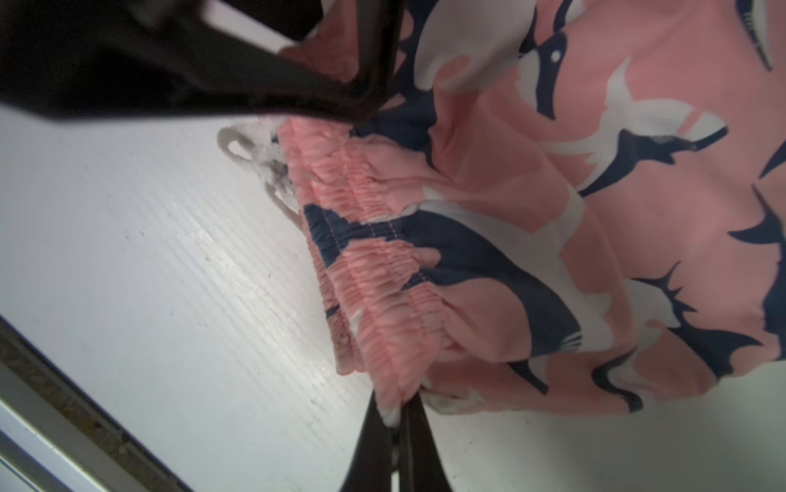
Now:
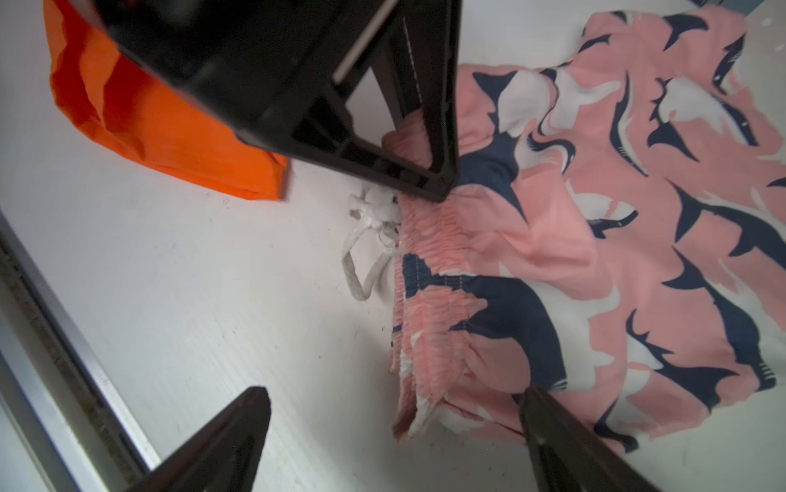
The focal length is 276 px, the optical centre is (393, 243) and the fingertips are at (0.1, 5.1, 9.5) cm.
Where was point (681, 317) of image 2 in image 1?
[729, 275]
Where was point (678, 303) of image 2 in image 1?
[736, 258]
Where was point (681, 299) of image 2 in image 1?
[741, 254]
